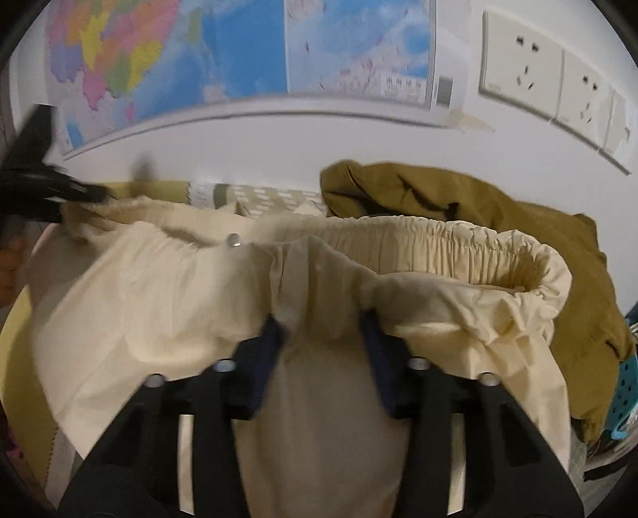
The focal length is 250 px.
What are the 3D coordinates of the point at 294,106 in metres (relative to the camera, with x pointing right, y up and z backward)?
(-0.025, 0.143, -0.201)

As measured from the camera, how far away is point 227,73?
18.6 centimetres

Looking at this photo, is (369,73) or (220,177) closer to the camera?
(369,73)

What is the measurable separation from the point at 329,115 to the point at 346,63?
0.177ft

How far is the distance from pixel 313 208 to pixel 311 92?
12.0 centimetres

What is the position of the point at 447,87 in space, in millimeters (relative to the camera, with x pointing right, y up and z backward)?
(104, 140, -145)

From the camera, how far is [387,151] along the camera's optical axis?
8.09 inches

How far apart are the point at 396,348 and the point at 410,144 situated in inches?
7.13

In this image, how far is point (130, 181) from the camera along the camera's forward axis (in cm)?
34.9

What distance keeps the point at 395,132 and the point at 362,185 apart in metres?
0.058

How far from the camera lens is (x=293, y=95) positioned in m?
0.192

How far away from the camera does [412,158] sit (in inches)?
7.94

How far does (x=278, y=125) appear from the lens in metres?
0.219

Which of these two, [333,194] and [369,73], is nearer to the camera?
[369,73]

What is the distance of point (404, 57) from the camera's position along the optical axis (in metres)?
0.140

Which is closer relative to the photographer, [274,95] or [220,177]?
[274,95]

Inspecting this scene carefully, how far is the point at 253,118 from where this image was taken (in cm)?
22.0
